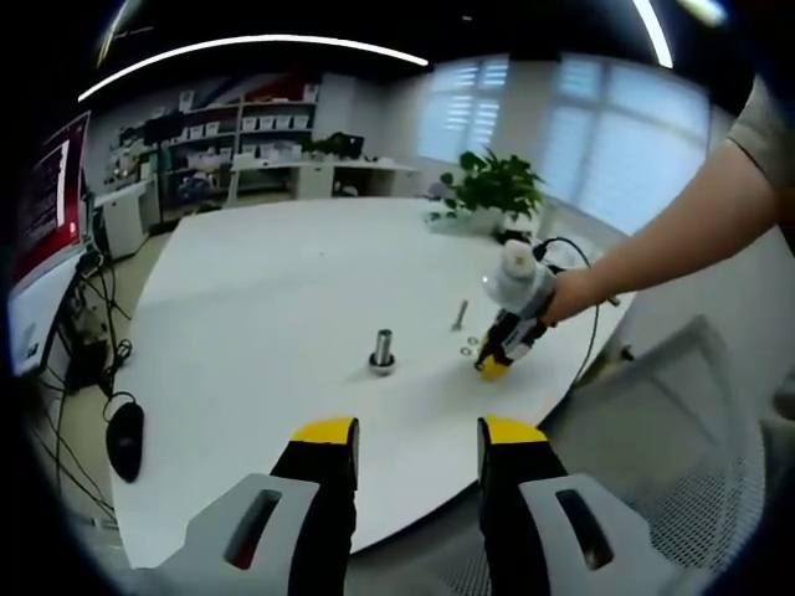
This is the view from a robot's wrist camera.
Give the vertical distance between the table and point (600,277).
0.204 m.
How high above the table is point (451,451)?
0.000 m.
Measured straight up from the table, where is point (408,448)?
0.000 m.
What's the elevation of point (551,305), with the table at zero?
0.153 m.
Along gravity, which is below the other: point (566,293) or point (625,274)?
Point (566,293).
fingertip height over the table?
0.174 m.
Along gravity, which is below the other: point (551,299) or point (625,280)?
Point (551,299).
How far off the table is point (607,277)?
0.208 m.
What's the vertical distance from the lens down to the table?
0.284 m.
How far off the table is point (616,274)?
0.217 m.
